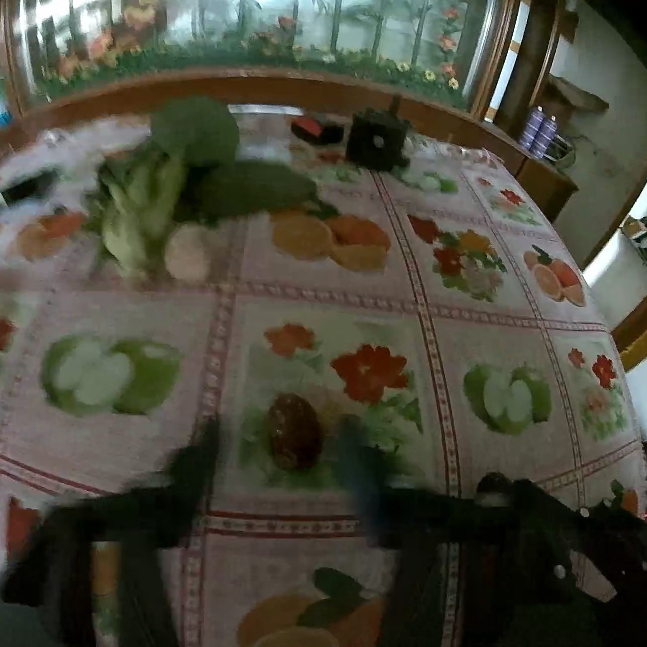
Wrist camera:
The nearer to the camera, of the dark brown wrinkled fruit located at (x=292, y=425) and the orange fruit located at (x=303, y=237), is the dark brown wrinkled fruit.
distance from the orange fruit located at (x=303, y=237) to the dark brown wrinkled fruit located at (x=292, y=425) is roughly 0.133 meters
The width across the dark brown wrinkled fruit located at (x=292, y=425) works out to 0.021 meters.
